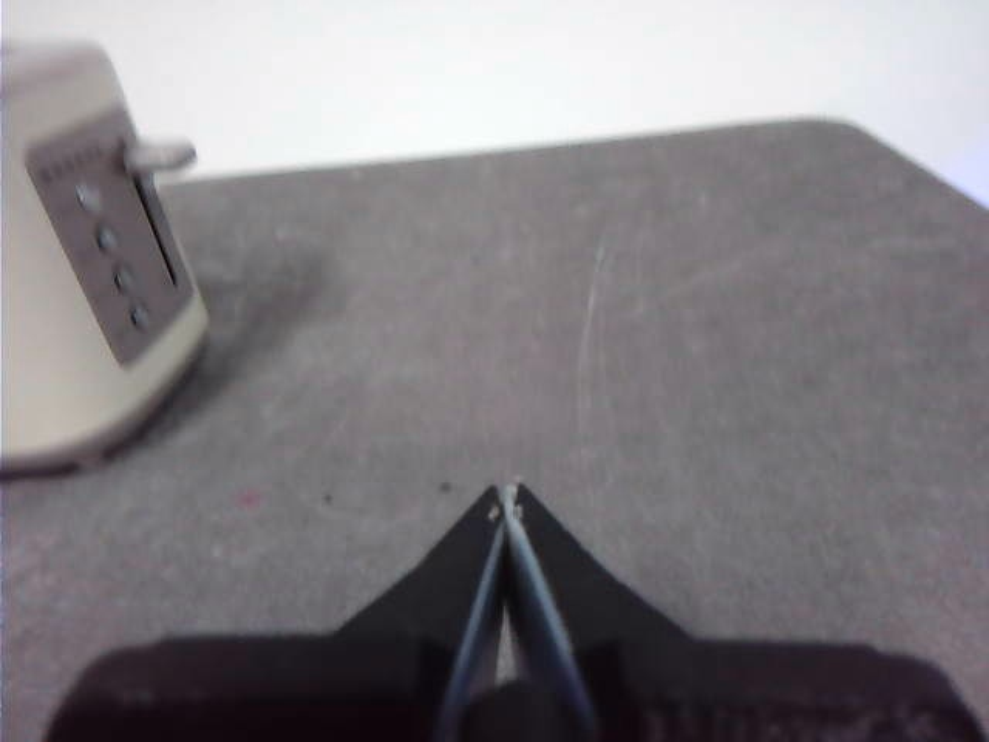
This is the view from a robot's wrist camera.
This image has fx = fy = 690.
**Question:** The lever at [163, 152] is the target. How far do I shift sideways and vertically to align (cm)?
**Answer:** 16.3cm left and 4.8cm up should do it.

**Question:** Estimate the camera's range to the lever at [163, 152]. (in cm)
**Answer:** It's 33.2cm away.

